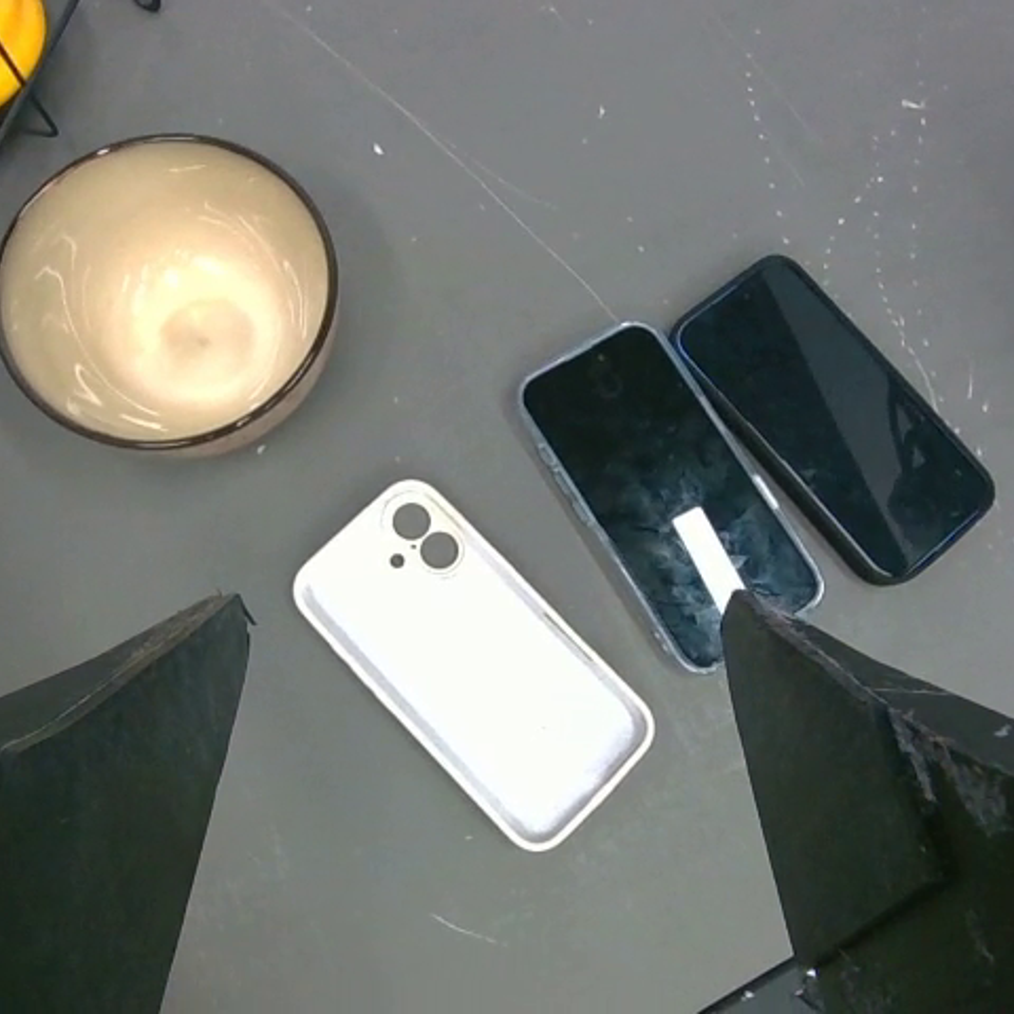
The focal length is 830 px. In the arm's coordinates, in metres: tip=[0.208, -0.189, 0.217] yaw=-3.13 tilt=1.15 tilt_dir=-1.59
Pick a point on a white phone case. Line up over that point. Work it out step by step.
White phone case: pixel (518, 708)
Where the gripper would land: (457, 686)
Offset right in the image ≈ 0.025 m
Offset up in the image ≈ -0.008 m
Image right, in the arm's axes = (cos(yaw), sin(yaw)) = (cos(-3.13), sin(-3.13)) = (-1.000, -0.012)
Image up, in the arm's axes = (-sin(yaw), cos(yaw)) = (0.012, -1.000)
Move = offset right × image right + offset up × image up = 0.025 × (-1.000, -0.012) + (-0.008) × (0.012, -1.000) = (-0.025, 0.008) m
Goal = tip + move = (0.208, -0.189) + (-0.025, 0.008) = (0.183, -0.181) m
Distance to move = √((-0.025)² + 0.008²) = 0.026 m
Already lined up (within 0.02 m)? 0.026 ≥ 0.02, so no
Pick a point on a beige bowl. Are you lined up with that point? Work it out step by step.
Beige bowl: pixel (165, 279)
Where the gripper would land: (457, 686)
Offset right in the image ≈ -0.128 m
Offset up in the image ≈ 0.170 m
Image right, in the arm's axes = (cos(yaw), sin(yaw)) = (cos(-3.13), sin(-3.13)) = (-1.000, -0.012)
Image up, in the arm's axes = (-sin(yaw), cos(yaw)) = (0.012, -1.000)
Move = offset right × image right + offset up × image up = -0.128 × (-1.000, -0.012) + 0.170 × (0.012, -1.000) = (0.130, -0.168) m
Goal = tip + move = (0.208, -0.189) + (0.130, -0.168) = (0.338, -0.357) m
Distance to move = √(0.130² + (-0.168)²) = 0.212 m
Lined up (within 0.02 m)? 0.212 ≥ 0.02, so no
